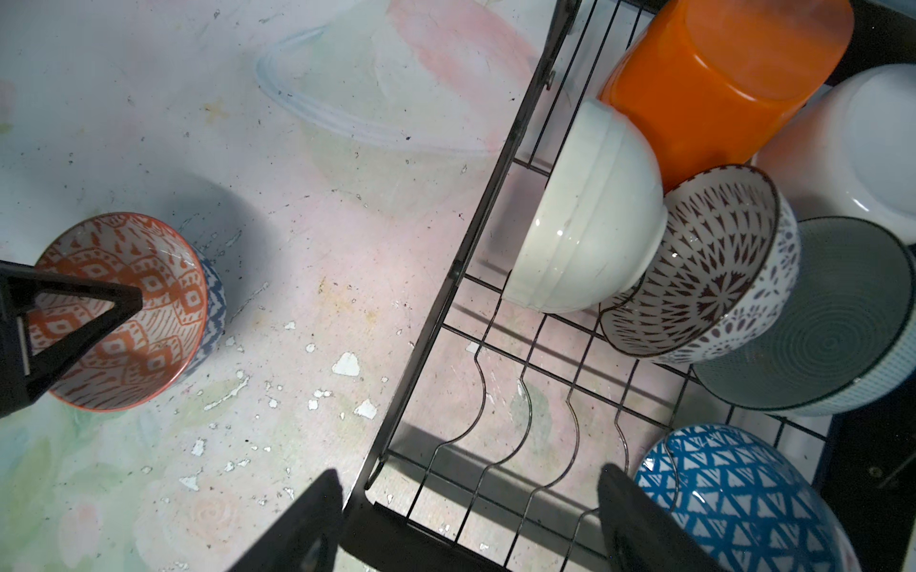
If the orange-red patterned bowl near x=170, y=319 stays put, which way does the brown-patterned bowl near x=718, y=262 go to reach it, right or left?
Answer:
left
Is the orange bowl near x=718, y=84 outside the sphere of radius 170 mm centered on the gripper fingertips? (yes/no)
Answer:
Yes
right or left: to end up in the horizontal centre of the frame, which way does the grey ribbed bowl near x=833, y=322 move?
Answer:
left
Toward which side of the photo does the blue-and-white bowl near x=733, y=495 have to be moved to sit in line with the gripper?
Answer:
left
Looking at this image, is the white bowl near x=580, y=212 placed to the right or the left of the brown-patterned bowl near x=718, y=262?
Answer:
left
Depth check: is the orange-red patterned bowl near x=170, y=319 closer to or farther from the camera than the white bowl near x=580, y=212 is? Answer closer or farther.
Answer:
farther
